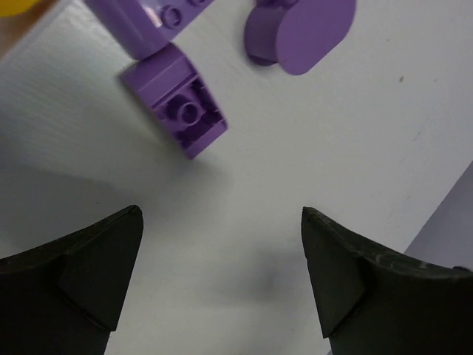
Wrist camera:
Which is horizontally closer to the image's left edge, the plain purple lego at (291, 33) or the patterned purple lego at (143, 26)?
the patterned purple lego

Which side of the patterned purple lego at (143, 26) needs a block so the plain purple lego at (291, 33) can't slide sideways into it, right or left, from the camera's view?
right

